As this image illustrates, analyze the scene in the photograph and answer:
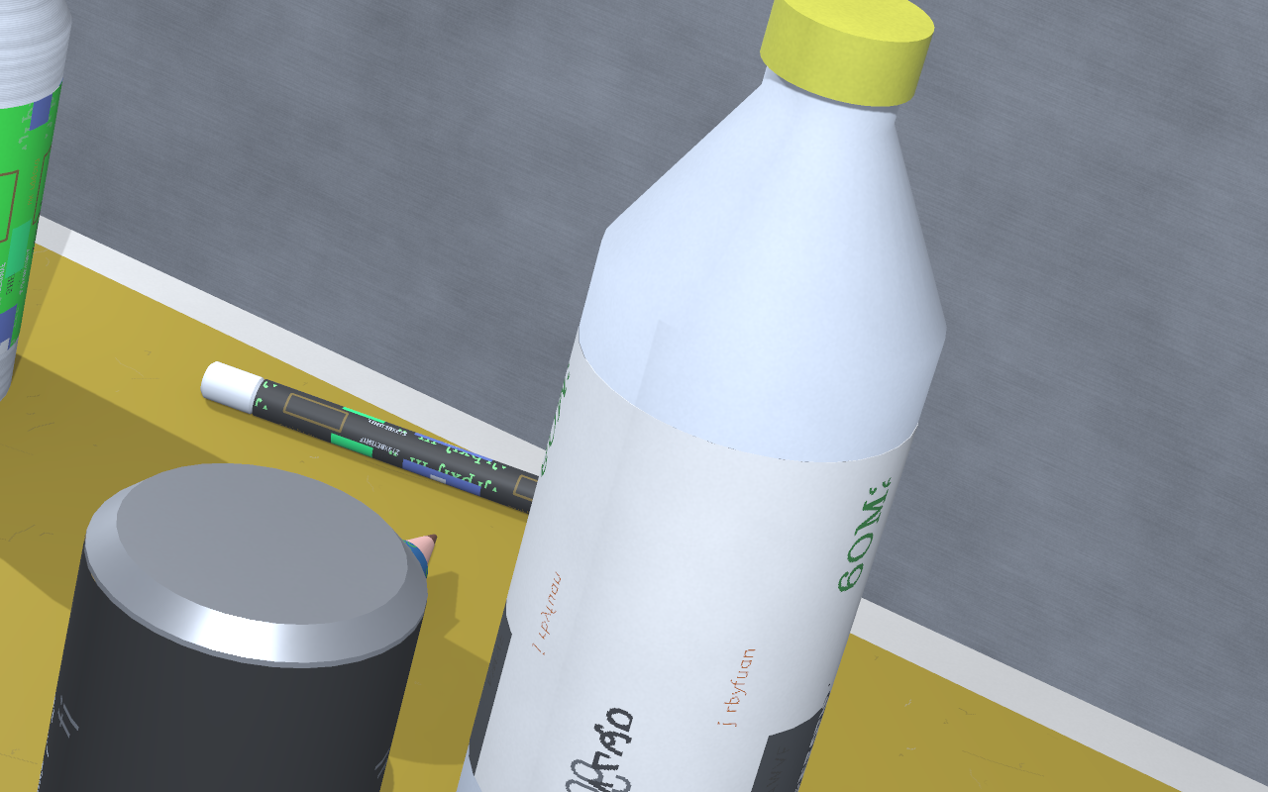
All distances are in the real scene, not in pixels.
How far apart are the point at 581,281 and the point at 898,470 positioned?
1.917 ft

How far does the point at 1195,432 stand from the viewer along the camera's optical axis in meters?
1.09

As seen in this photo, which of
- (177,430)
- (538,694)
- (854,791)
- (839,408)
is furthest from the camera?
(177,430)

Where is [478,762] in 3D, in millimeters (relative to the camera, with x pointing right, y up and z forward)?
(-32, -76, 640)

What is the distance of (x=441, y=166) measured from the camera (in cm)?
119.1

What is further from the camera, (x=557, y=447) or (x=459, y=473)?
(x=459, y=473)

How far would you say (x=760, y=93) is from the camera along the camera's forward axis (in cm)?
58.1

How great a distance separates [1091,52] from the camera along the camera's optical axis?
106.1 centimetres

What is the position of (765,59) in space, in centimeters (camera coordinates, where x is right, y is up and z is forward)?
(2.4, 6.2, 57.4)

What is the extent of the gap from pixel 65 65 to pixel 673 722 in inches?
28.18

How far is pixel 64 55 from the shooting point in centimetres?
72.2

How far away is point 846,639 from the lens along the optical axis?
0.63 m

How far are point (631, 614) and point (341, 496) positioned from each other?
4.69 inches

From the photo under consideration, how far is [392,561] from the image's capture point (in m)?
0.48

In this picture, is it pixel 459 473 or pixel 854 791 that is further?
pixel 459 473

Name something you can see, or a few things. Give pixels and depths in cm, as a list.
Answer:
- bottle [726,439]: 57.8 cm

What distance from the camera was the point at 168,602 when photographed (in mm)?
456

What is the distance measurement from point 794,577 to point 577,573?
4.3 centimetres
